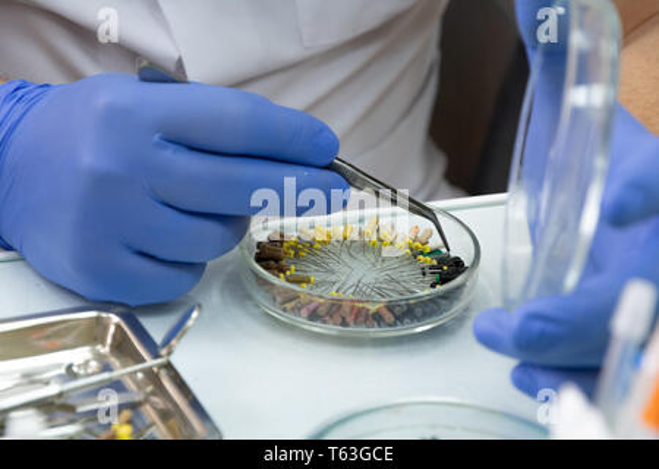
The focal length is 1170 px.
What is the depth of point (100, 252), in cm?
47.3
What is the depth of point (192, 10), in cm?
58.9
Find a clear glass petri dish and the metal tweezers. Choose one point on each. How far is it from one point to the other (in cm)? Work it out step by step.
Clear glass petri dish: at (363, 305), depth ≈ 44.6 cm
Metal tweezers: at (334, 166), depth ≈ 49.7 cm
Difference across the image ≈ 5.7 cm
Depth difference = 49.7 - 44.6 = 5.1 cm
Distance = sqrt(difference across the image^2 + depth difference^2) = sqrt(5.7^2 + 5.1^2) = 7.6 cm
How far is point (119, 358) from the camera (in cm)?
45.3
